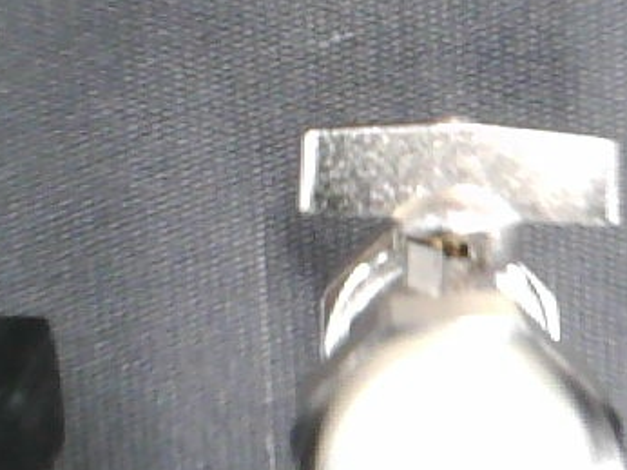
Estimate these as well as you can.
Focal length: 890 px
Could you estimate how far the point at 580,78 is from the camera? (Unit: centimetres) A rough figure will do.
15 cm from the camera.
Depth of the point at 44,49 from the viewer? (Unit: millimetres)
165 mm, roughly.
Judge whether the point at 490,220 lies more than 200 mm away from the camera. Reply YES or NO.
NO
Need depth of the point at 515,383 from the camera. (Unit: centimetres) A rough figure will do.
I'd say 10 cm.
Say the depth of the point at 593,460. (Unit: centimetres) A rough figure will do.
The depth is 10 cm.
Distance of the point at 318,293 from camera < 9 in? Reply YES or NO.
YES
